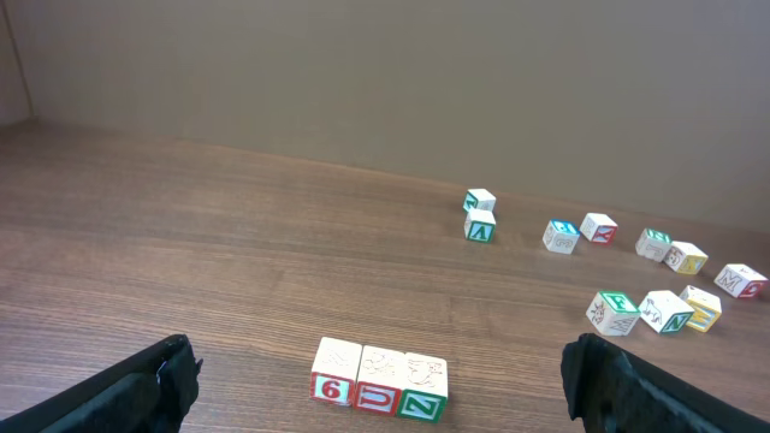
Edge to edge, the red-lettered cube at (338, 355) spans 0.030 m.
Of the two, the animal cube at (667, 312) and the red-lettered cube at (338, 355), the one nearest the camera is the red-lettered cube.
